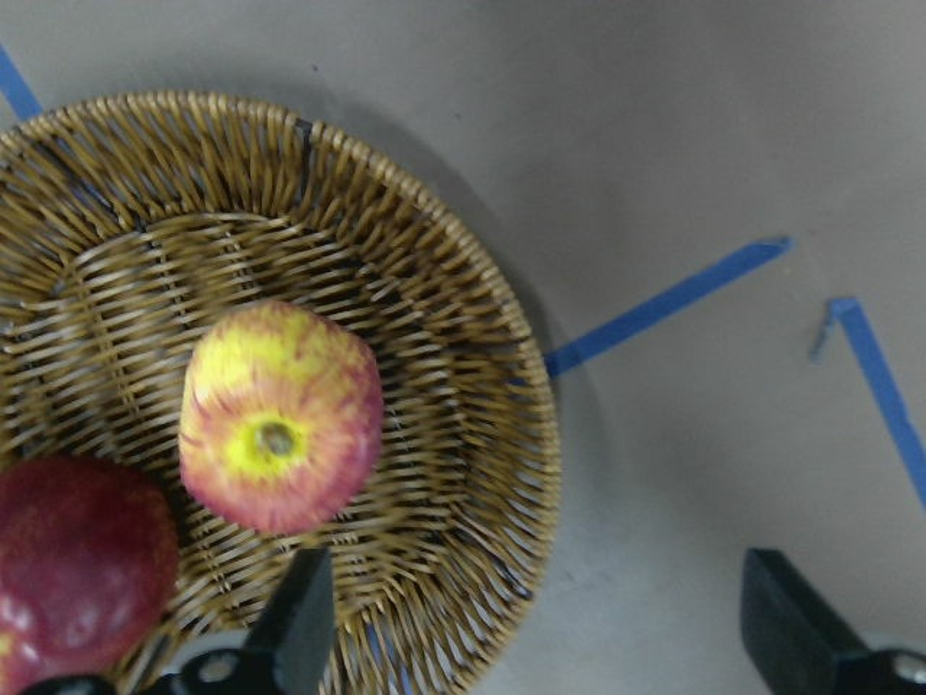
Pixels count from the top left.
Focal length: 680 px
depth of the yellow-streaked apple seen at <281, 411>
No need to be exact. Use a full sentence.
In this image, the depth of the yellow-streaked apple seen at <281, 411> is roughly 0.22m.
Tell me if the yellow-streaked apple seen at <281, 411> is wider than 0.04m.
yes
